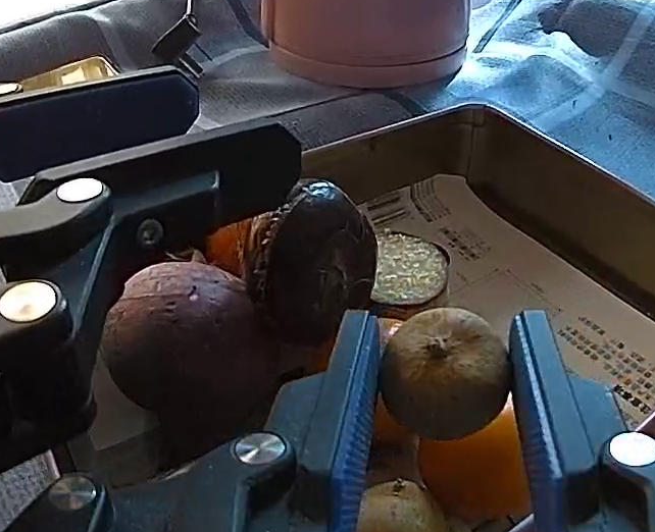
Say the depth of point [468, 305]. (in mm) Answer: around 228 mm
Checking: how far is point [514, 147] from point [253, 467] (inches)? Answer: around 7.9 in
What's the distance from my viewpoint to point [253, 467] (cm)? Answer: around 8.3 cm
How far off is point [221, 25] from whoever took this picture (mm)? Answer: around 429 mm
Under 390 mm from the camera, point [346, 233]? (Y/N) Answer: Y
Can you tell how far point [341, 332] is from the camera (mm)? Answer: around 117 mm
